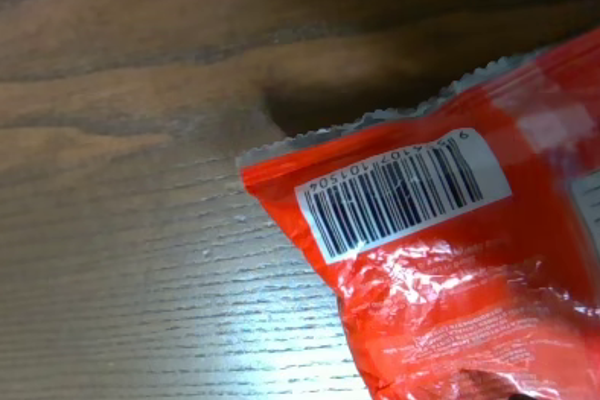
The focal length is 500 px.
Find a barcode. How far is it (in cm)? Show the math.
Pixel: (414, 186)
Opposite edges: (311, 226), (493, 156)
Size in pixels = √((493 − 311)² + (226 − 156)²) = 195 px
True size ≈ 4.3 cm
Depth = focal length × true size ÷ size in pixels = 500 × 4.3 ÷ 195 = 11.0 cm
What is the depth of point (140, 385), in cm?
19.3
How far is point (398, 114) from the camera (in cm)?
12.5
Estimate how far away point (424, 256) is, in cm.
11.4
